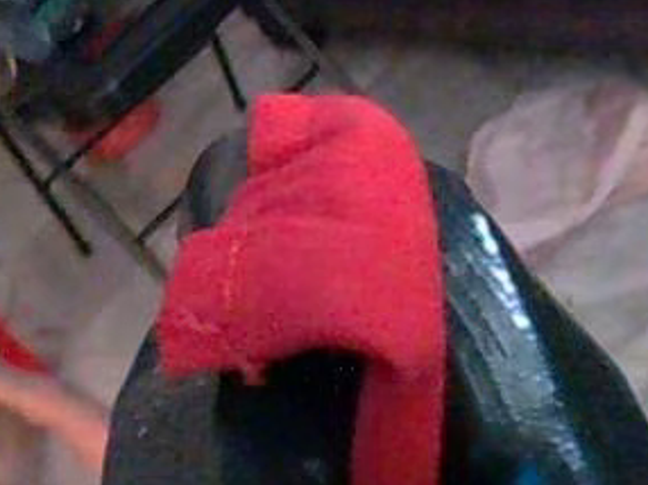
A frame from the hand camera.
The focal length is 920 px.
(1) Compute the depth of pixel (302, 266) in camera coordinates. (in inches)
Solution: 2.4 in
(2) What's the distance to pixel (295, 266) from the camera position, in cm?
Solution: 6.2 cm
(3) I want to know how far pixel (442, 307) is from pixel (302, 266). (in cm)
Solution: 1.0 cm
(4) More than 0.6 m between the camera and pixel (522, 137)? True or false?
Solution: True
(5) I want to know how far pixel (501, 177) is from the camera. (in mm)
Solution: 1151 mm
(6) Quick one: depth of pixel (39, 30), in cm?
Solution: 27.7 cm
